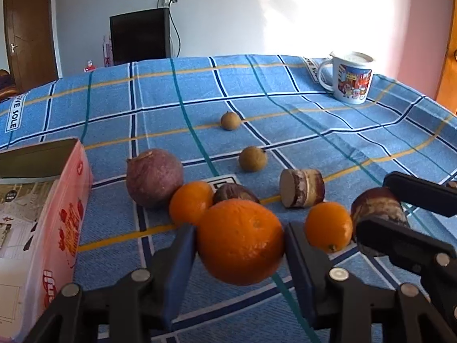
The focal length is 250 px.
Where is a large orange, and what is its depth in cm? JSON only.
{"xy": [241, 243], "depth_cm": 10.5}
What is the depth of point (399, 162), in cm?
28.0
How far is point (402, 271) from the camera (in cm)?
14.9
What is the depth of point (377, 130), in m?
0.358
